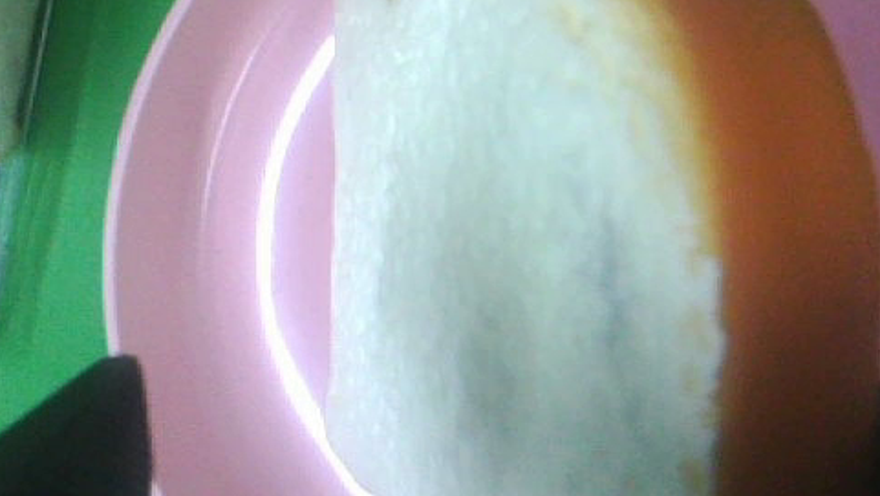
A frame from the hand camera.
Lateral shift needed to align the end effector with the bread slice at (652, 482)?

About 21 mm right, I think.

